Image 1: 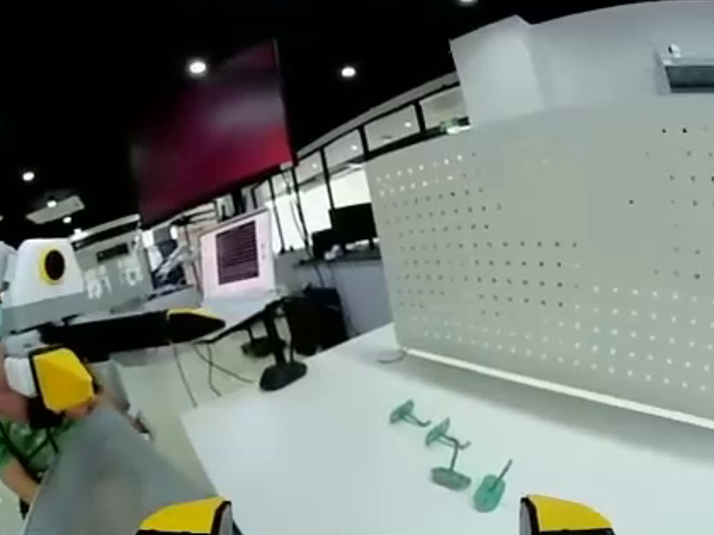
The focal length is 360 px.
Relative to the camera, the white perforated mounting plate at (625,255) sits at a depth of 32.7 cm.
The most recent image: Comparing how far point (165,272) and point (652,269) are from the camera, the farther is point (165,272).
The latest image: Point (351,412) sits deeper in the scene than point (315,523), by 21.7 cm.
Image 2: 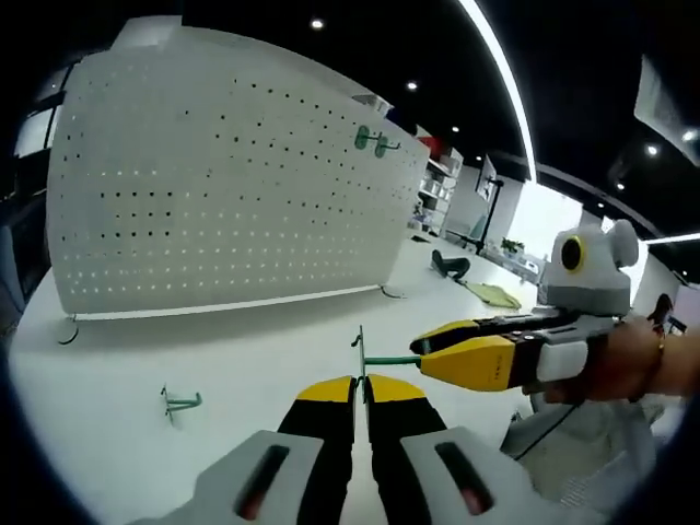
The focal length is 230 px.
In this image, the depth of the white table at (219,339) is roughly 26.8 cm.
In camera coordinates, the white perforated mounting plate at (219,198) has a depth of 26.0 cm.
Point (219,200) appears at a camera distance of 26.2 cm.
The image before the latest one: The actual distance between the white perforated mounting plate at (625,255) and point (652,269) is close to 3.7 cm.
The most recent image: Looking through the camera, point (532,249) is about 428.0 cm away.
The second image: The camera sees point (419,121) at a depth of 396.4 cm.
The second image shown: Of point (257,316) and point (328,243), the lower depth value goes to point (257,316).
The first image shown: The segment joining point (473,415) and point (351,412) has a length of 18.1 cm.
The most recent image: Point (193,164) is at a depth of 21.5 cm.
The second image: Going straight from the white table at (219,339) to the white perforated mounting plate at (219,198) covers 19.2 cm.
